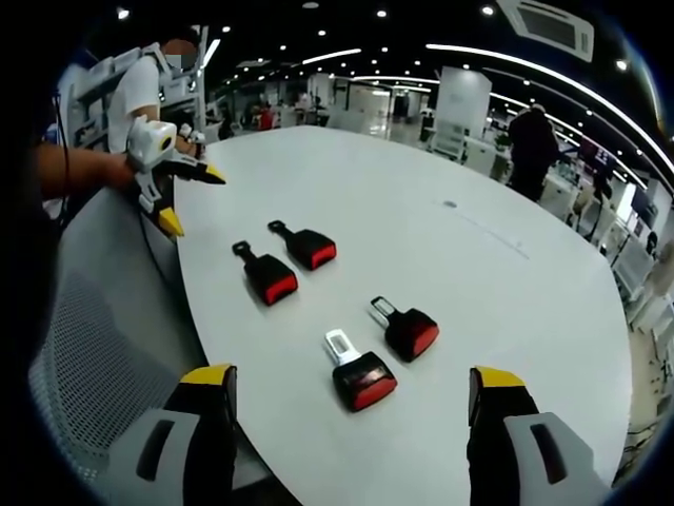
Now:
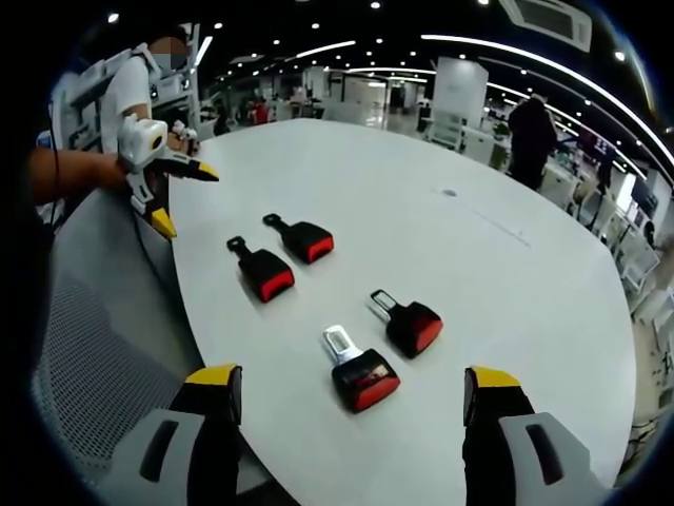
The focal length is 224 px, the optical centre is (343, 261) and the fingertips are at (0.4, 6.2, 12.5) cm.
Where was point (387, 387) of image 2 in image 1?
[384, 388]
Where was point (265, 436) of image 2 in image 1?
[266, 435]
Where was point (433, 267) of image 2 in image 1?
[431, 275]
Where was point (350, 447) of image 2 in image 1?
[348, 445]
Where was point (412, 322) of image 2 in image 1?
[409, 327]
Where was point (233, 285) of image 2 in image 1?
[238, 288]
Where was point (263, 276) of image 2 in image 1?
[268, 280]
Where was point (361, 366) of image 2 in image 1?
[360, 367]
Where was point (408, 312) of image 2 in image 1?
[405, 318]
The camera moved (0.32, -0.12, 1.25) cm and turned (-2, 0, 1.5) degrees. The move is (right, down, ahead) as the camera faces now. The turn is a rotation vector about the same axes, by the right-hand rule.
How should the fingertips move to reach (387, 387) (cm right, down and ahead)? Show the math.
Same point in image 1: (384, 388)
Lens distortion: large, but it mostly cancels out here
Without the rotation = (384, 388) rotated by (2, 0, -1.5) degrees = (386, 377)
Parallax in y = 377 - 387 = -10 px
Pixels from centre = 377 - 261 = 116 px
Depth = (focal length · move down - pixels from centre · move ahead) / parallax = (224 · (-0.12) - 116 · 1.25) / (-10) = (-26.88 - 145) / (-10) = -171.88 / (-10) = 17.2 cm
Right of the camera ≈ 3.8 cm
Down from the camera ≈ 11.0 cm
Offset = (right, down, depth) - fingertips = (3.8, 11.0, 17.2) - (0.4, 6.2, 12.5) = (3.4, 4.8, 4.7) cm
If I closed now, would that point be between the fingertips? no
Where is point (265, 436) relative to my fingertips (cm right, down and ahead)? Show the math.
Same point in image 1: (266, 435)
Lens distortion: too large to triangulate
Depth by eye ≈ 15.2 cm
Right of the camera ≈ -7.2 cm
Down from the camera ≈ 16.3 cm
Offset = (right, down, depth) - fingertips = (-7.2, 16.3, 15.2) - (0.4, 6.2, 12.5) = (-7.6, 10.1, 2.7) cm
If I closed now, would that point be between the fingertips? no
